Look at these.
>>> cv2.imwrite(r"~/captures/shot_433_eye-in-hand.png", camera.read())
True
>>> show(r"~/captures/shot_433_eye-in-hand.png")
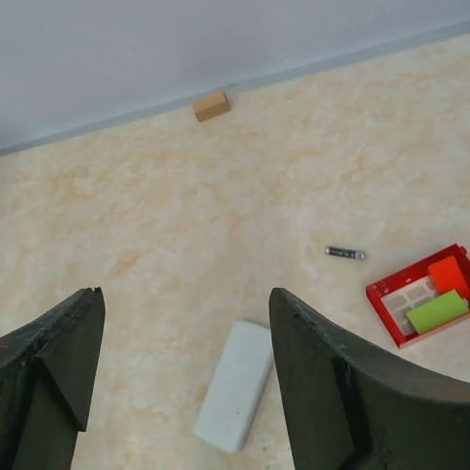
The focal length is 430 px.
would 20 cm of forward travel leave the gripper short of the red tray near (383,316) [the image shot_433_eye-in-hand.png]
no
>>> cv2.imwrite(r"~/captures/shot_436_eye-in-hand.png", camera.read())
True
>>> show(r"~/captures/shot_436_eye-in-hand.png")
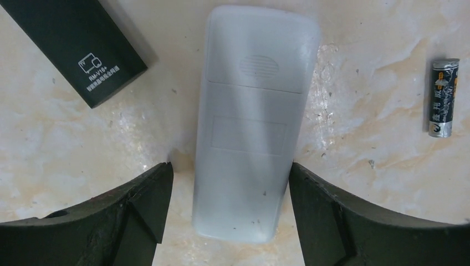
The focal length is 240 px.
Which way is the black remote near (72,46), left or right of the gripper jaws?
left
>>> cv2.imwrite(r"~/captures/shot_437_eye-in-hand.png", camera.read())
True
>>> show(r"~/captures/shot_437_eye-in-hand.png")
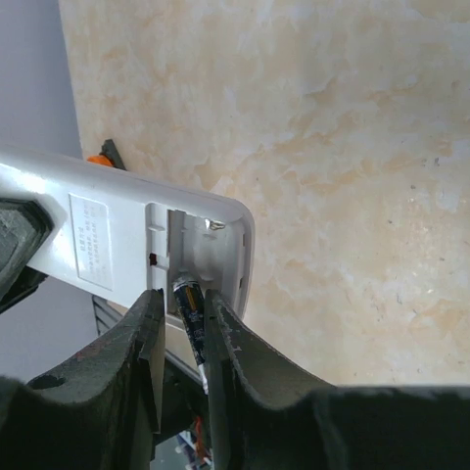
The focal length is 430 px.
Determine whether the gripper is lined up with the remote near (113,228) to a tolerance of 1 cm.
no
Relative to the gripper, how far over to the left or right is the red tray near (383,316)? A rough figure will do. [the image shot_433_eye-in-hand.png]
19 cm right
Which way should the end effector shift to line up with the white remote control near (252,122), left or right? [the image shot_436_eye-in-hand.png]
right
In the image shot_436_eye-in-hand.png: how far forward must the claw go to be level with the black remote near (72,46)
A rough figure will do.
3 cm
